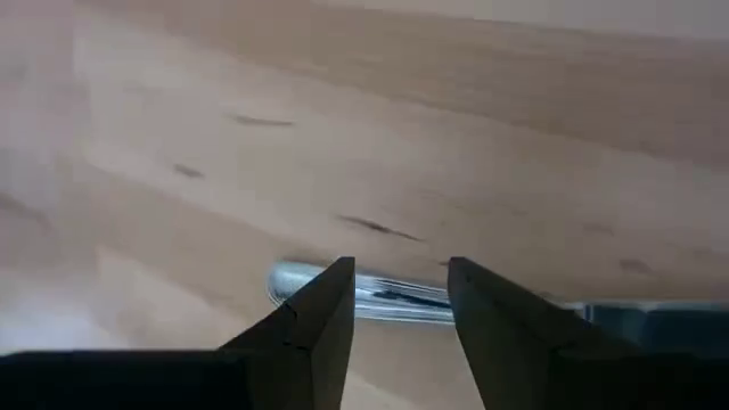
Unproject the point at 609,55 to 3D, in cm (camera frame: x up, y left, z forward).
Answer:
(4.4, -7.0, 10.5)

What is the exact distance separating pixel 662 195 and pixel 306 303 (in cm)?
10.3

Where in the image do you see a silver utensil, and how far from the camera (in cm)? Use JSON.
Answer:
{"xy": [382, 295], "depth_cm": 13.6}

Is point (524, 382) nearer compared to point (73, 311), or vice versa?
point (524, 382)

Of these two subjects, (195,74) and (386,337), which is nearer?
(386,337)

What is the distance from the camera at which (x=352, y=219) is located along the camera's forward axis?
14.1 cm

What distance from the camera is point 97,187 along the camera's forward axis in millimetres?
197

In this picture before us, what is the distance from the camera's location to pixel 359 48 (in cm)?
13.4

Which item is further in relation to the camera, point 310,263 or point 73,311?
point 73,311

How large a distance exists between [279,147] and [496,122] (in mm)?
83

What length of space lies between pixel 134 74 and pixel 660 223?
0.221m

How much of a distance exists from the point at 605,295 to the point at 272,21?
153 mm

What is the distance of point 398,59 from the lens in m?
0.129

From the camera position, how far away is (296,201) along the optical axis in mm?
150

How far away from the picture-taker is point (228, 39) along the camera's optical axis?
15.6 cm

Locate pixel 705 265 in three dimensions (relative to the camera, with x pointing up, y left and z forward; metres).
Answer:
(-0.016, -0.094, 0.101)

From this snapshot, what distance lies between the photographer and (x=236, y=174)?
16.0 cm

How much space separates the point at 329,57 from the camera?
0.455 ft
